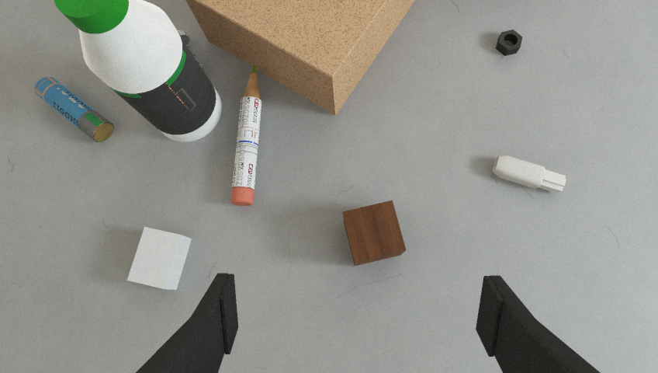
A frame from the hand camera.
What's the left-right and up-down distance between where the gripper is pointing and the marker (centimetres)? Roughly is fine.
left by 7, up by 1

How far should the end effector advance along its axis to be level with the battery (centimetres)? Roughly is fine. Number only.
19

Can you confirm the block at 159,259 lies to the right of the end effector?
no

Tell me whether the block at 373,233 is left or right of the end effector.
right

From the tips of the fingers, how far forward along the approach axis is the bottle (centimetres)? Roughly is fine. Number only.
11

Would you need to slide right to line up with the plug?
yes

